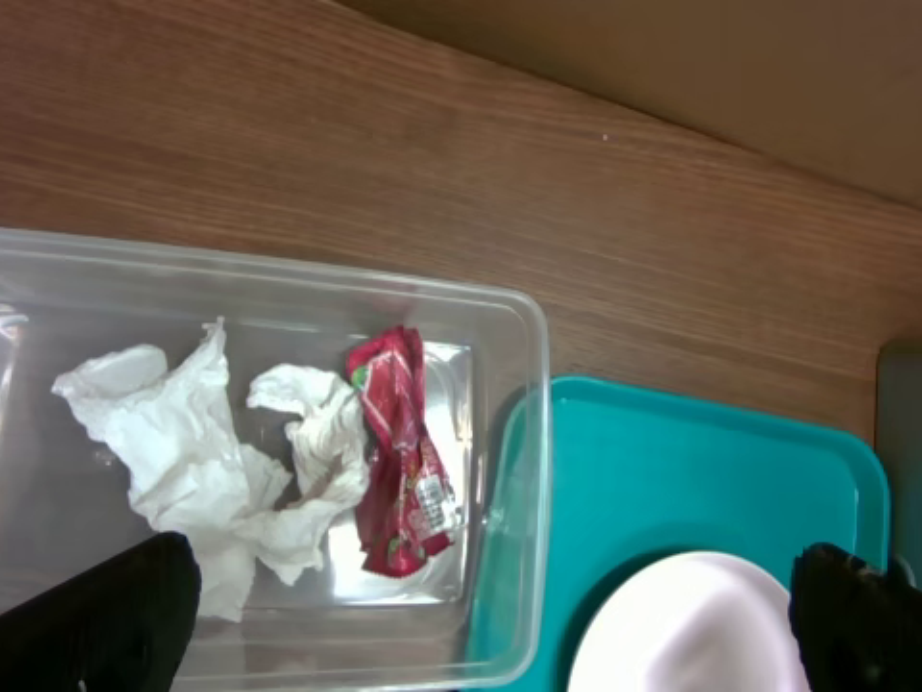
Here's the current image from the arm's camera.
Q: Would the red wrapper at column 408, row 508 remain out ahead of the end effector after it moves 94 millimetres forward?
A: yes
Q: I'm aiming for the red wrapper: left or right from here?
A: left
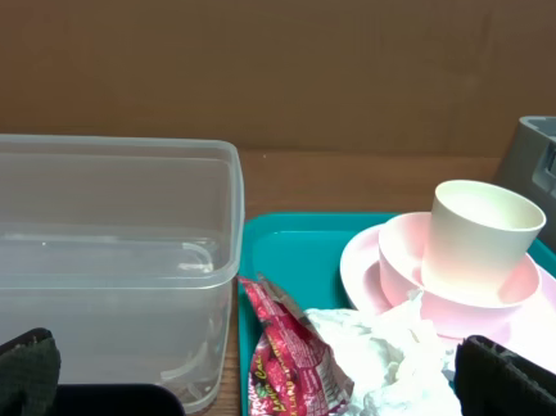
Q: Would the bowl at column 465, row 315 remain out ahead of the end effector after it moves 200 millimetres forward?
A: no
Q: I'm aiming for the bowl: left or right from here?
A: right
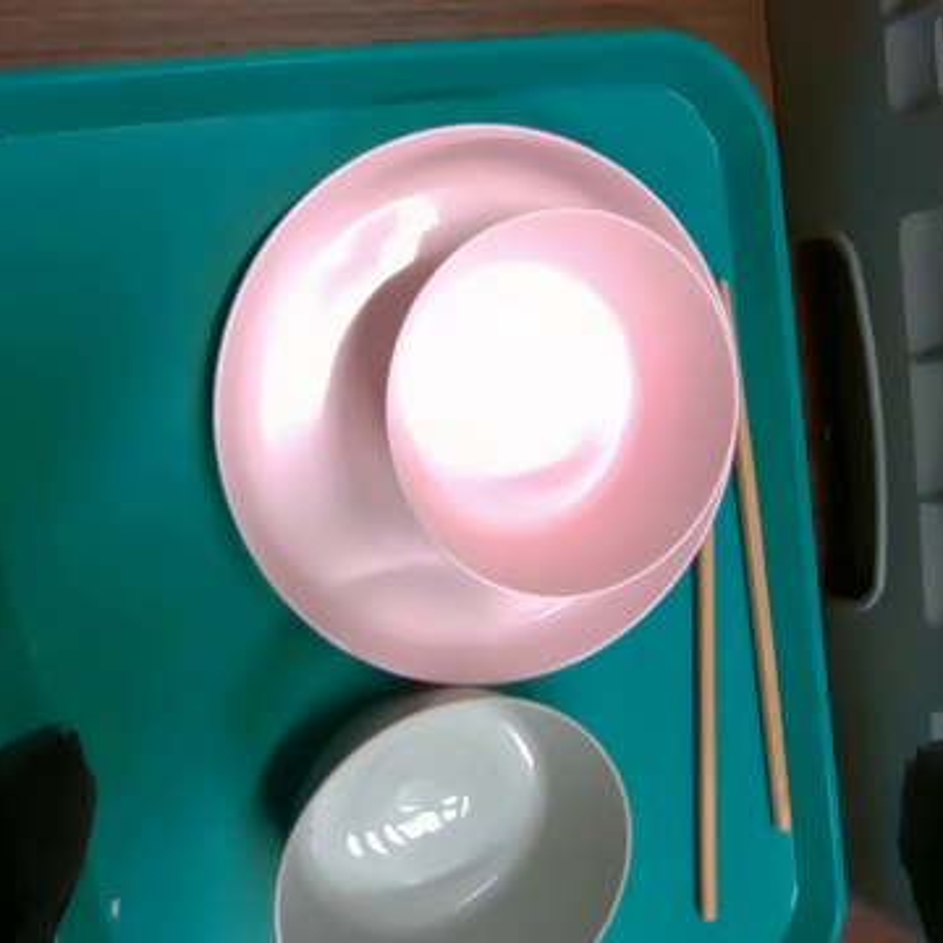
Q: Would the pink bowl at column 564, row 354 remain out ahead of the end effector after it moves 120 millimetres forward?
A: yes
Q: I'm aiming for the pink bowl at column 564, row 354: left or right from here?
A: right
